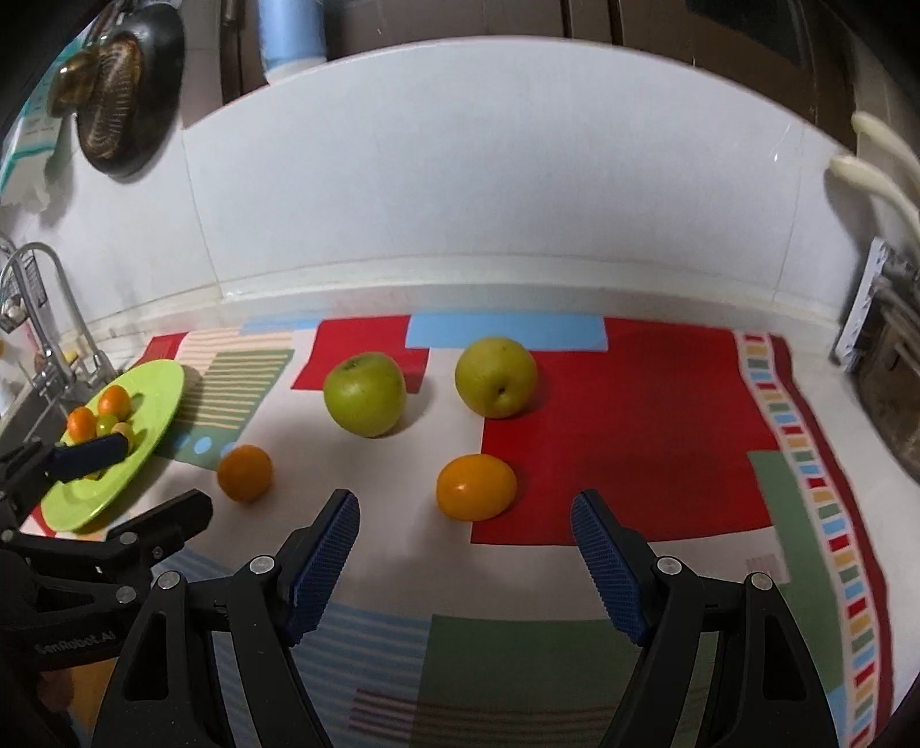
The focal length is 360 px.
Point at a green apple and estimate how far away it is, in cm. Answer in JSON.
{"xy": [365, 390], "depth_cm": 18.8}
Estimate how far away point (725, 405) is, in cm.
20.6
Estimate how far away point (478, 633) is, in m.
0.124
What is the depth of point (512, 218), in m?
0.253
